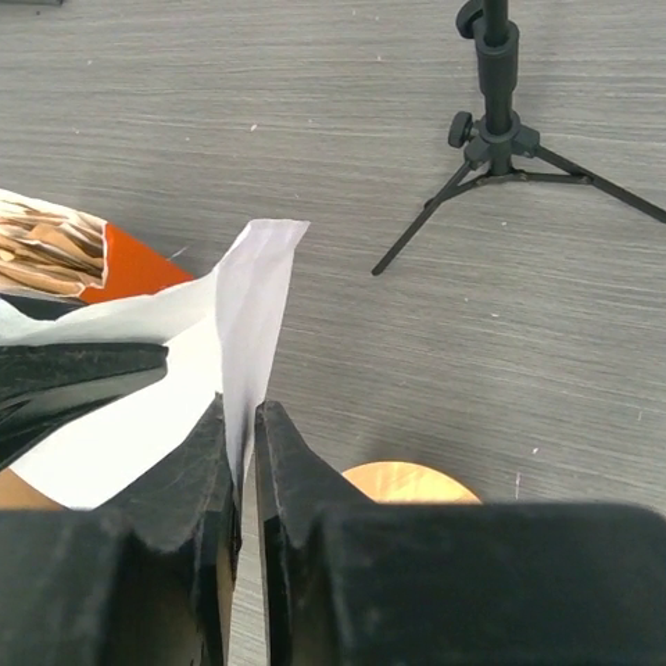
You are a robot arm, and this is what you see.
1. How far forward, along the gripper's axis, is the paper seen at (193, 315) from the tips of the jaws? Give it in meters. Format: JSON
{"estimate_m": 0.021}
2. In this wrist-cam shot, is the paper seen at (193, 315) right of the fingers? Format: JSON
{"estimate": false}
